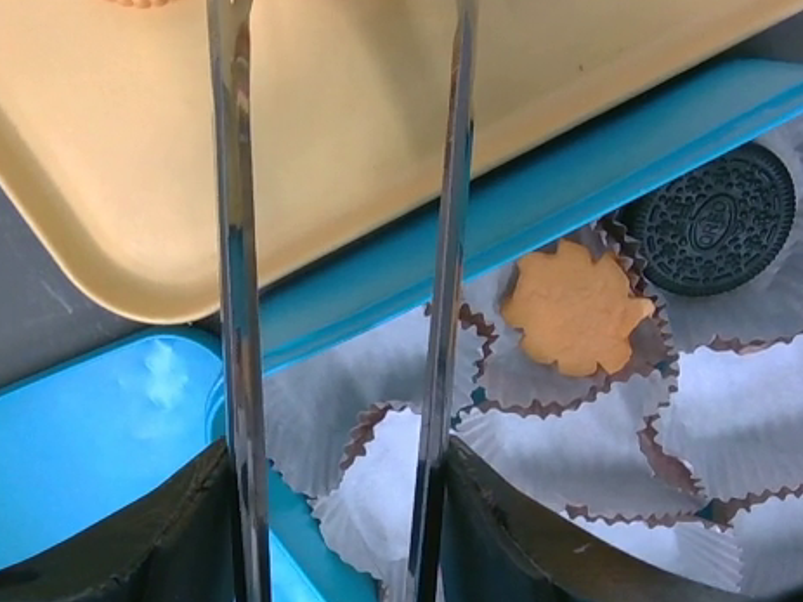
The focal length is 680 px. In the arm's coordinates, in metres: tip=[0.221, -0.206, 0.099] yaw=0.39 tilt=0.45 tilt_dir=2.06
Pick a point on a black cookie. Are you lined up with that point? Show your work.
Black cookie: at (711, 228)
Going straight down, the gripper lands at: (352, 316)
Error right in the image ≈ 0.104 m
Error up in the image ≈ 0.034 m
Image right, in the arm's axes = (cos(yaw), sin(yaw)) = (cos(0.39), sin(0.39)) = (0.925, 0.380)
Image up, in the arm's axes = (-sin(yaw), cos(yaw)) = (-0.380, 0.925)
Move = error right × image right + error up × image up = 0.104 × (0.925, 0.380) + 0.034 × (-0.380, 0.925) = (0.083, 0.071) m
New position = tip + move = (0.221, -0.206) + (0.083, 0.071) = (0.304, -0.135) m
Length of the move = √(0.083² + 0.071²) = 0.109 m
Lined up (within 0.02 m)? 0.109 ≥ 0.02, so no
